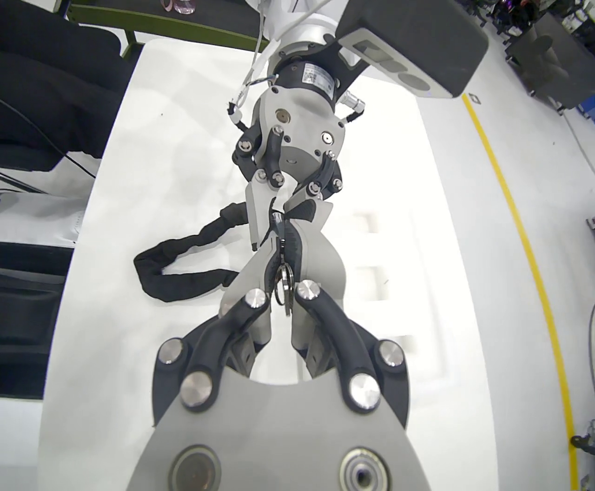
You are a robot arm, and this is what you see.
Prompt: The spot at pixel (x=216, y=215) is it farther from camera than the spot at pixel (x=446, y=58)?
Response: yes

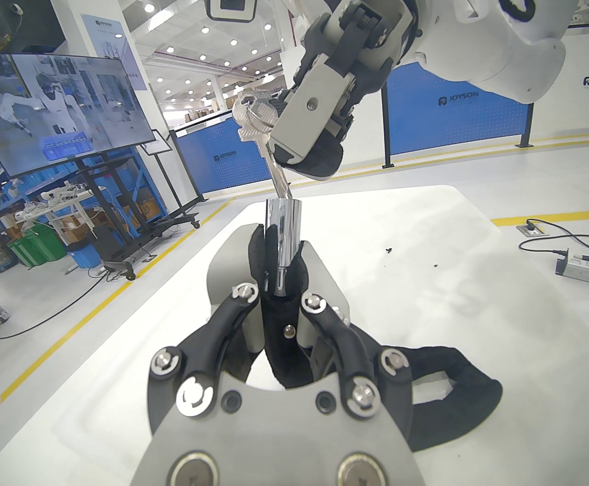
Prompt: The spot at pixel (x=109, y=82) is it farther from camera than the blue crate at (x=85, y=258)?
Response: no

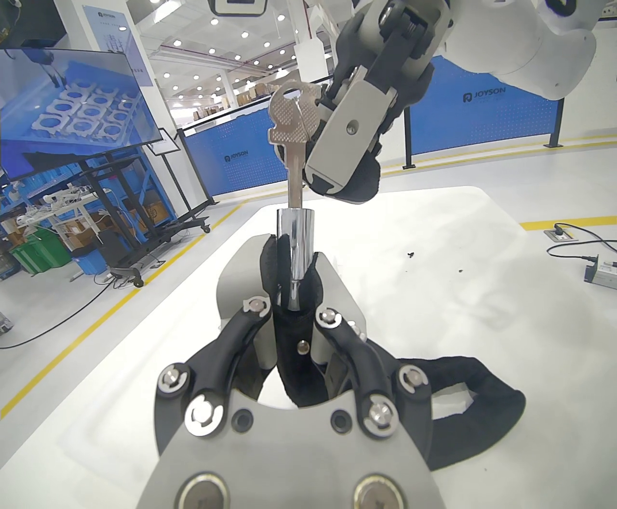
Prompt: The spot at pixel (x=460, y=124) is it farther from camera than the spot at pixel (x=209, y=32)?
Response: no

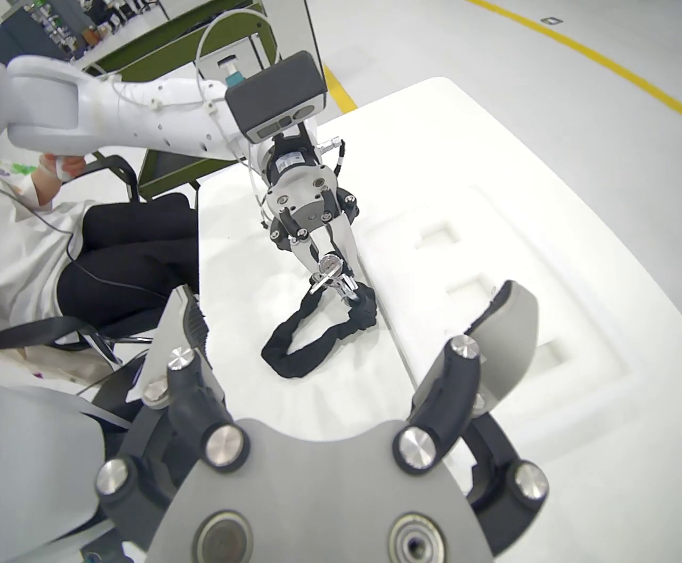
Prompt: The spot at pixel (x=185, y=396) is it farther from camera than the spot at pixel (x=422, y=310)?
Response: no

